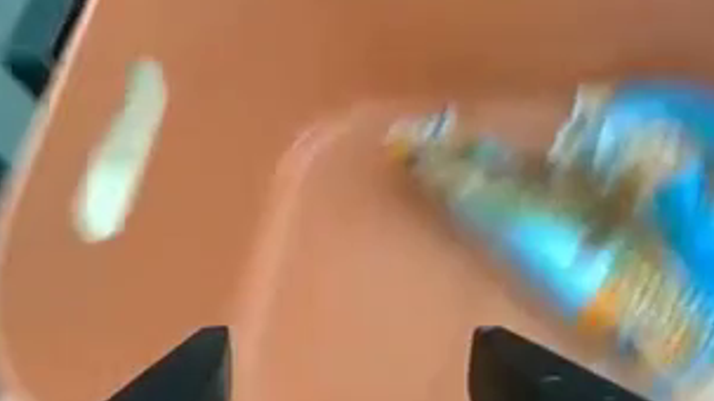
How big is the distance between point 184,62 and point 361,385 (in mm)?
123

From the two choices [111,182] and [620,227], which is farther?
[620,227]

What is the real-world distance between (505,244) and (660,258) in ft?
0.150

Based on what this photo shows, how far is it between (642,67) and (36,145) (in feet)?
0.649

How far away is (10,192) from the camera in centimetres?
18.2

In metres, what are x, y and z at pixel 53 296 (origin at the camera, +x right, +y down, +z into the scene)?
(-0.079, 0.025, 0.189)

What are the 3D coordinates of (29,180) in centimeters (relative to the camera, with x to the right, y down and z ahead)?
(-8.3, -0.5, 18.5)

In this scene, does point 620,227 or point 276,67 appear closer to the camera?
point 620,227

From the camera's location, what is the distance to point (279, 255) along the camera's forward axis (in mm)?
287

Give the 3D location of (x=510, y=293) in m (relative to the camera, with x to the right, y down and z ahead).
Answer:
(0.051, 0.032, 0.263)

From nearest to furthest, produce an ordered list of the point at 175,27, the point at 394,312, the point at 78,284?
the point at 78,284 → the point at 175,27 → the point at 394,312

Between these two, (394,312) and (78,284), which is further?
(394,312)

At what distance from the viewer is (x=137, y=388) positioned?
79mm

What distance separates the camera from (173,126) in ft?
0.789

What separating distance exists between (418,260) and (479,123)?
2.30 inches

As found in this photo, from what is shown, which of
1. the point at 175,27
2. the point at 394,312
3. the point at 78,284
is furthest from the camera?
the point at 394,312

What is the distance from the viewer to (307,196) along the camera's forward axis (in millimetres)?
297

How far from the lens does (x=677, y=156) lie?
0.783 ft

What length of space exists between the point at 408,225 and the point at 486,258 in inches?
1.21

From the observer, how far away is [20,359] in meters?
0.168

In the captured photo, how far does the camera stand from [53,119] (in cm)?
19.4

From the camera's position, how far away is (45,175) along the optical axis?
0.626 ft

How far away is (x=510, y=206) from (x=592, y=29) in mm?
65
